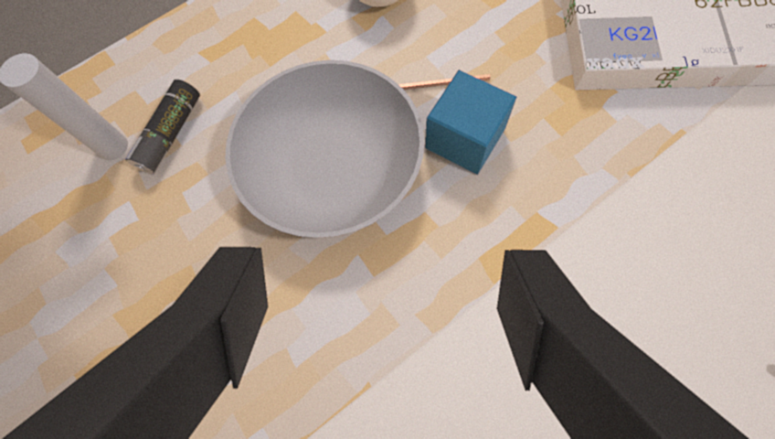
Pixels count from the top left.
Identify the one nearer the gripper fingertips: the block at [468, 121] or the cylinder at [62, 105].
block

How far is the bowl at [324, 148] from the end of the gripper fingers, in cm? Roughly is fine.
23

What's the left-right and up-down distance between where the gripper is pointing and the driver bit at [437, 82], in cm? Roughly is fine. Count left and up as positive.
[-4, 1]

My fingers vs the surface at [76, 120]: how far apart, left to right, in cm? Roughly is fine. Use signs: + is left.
20

